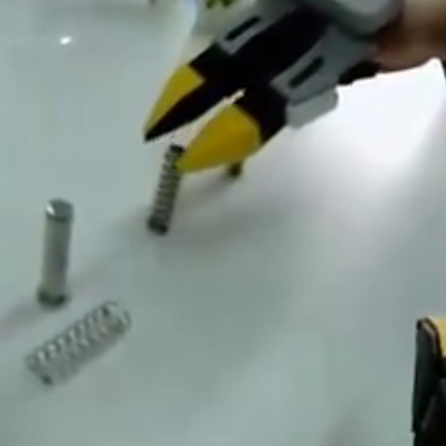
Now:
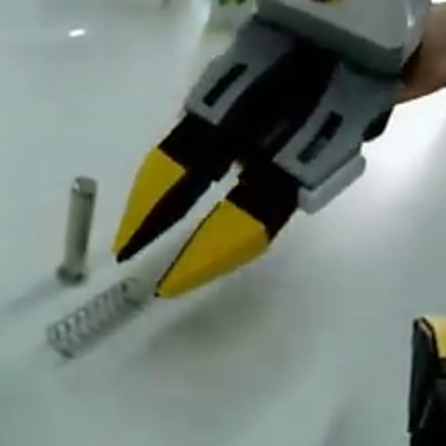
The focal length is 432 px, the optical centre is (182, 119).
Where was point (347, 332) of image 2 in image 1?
[340, 346]
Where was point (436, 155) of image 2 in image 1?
[430, 152]
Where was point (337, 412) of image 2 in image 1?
[330, 429]
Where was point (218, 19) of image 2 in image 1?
[205, 21]
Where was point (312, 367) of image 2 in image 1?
[305, 384]
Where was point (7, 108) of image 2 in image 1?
out of view
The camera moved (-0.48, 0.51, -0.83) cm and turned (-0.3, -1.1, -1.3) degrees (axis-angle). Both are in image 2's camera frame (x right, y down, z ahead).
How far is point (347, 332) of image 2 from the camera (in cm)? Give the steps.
Same point in image 1: (340, 346)
Lens distortion: too large to triangulate
Estimated depth ≈ 20.8 cm
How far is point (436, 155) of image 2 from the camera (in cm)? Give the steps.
Same point in image 1: (430, 152)
Lens distortion: too large to triangulate
Estimated depth ≈ 49.9 cm
